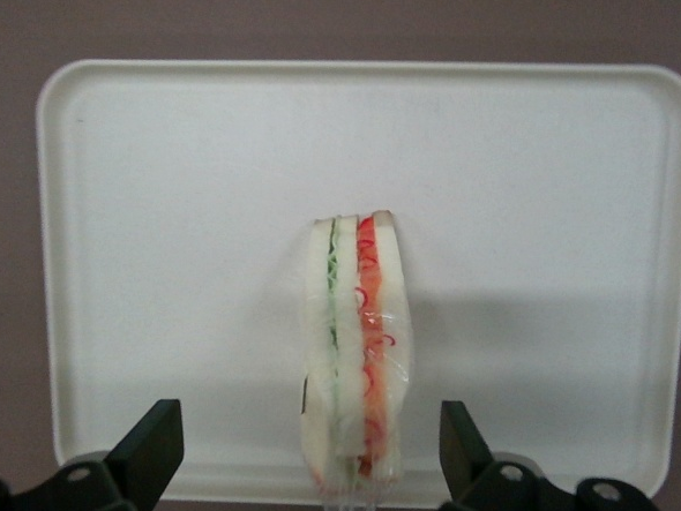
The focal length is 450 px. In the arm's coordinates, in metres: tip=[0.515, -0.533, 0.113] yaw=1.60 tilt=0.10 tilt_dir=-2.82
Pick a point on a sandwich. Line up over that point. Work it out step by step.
Sandwich: at (357, 367)
Where the gripper would land: (323, 374)
Error right in the picture ≈ 0.015 m
Error up in the picture ≈ 0.004 m
Picture right, in the arm's axes = (cos(yaw), sin(yaw)) = (cos(1.60), sin(1.60)) = (-0.029, 1.000)
Picture up, in the arm's axes = (-sin(yaw), cos(yaw)) = (-1.000, -0.029)
Move = error right × picture right + error up × picture up = 0.015 × (-0.029, 1.000) + 0.004 × (-1.000, -0.029) = (-0.004, 0.015) m
Target = tip + move = (0.515, -0.533) + (-0.004, 0.015) = (0.511, -0.518) m
Length of the move = √((-0.004)² + 0.015²) = 0.016 m
Lined up already (within 0.02 m)? 0.016 < 0.02, so yes
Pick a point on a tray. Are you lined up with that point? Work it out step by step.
Tray: at (148, 212)
Where the gripper would land: (323, 374)
Error right in the picture ≈ -0.111 m
Error up in the picture ≈ 0.077 m
Picture right, in the arm's axes = (cos(yaw), sin(yaw)) = (cos(1.60), sin(1.60)) = (-0.029, 1.000)
Picture up, in the arm's axes = (-sin(yaw), cos(yaw)) = (-1.000, -0.029)
Move = error right × picture right + error up × picture up = -0.111 × (-0.029, 1.000) + 0.077 × (-1.000, -0.029) = (-0.074, -0.113) m
Target = tip + move = (0.515, -0.533) + (-0.074, -0.113) = (0.441, -0.646) m
Length of the move = √((-0.074)² + (-0.113)²) = 0.135 m
Lined up (within 0.02 m)? 0.135 ≥ 0.02, so no
